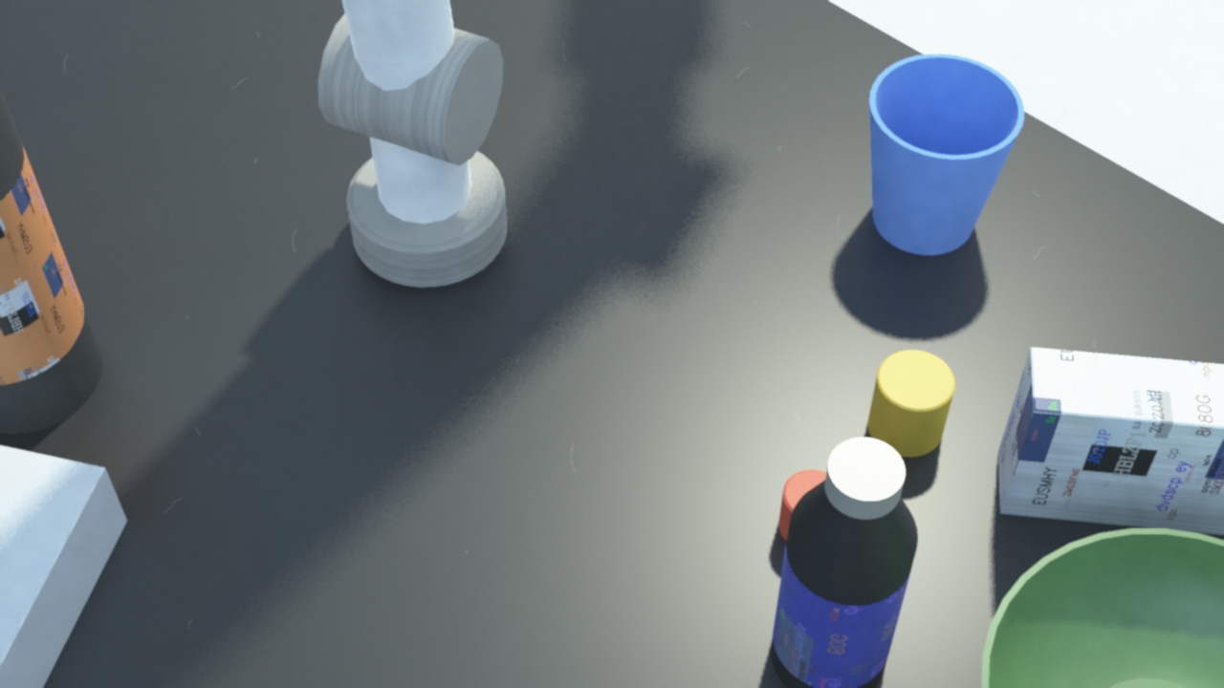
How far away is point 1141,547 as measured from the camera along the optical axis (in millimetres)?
755

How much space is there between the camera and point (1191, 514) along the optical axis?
797 mm

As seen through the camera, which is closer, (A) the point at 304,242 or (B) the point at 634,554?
(B) the point at 634,554

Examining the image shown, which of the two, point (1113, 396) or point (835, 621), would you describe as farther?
point (1113, 396)

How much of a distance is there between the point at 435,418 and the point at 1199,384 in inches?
14.52

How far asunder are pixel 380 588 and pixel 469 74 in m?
0.252

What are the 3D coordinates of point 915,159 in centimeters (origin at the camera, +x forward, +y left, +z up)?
(85.6, -15.5, 9.5)

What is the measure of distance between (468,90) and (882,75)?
224mm

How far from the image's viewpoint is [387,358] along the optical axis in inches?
34.49

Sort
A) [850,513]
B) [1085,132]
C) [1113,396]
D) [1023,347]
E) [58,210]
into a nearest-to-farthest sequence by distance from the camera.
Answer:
[850,513], [1113,396], [1023,347], [58,210], [1085,132]

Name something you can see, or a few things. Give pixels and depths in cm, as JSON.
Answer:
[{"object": "cup", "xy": [944, 122], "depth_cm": 92.3}]

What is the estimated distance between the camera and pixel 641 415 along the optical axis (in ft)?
2.799

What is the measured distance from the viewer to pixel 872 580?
26.37 inches

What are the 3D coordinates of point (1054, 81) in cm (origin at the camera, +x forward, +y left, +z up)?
(192.0, -50.8, 30.1)

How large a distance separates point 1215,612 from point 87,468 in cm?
52.1

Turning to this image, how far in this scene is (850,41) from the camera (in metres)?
1.033

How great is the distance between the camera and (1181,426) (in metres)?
0.746

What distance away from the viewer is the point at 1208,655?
758 millimetres
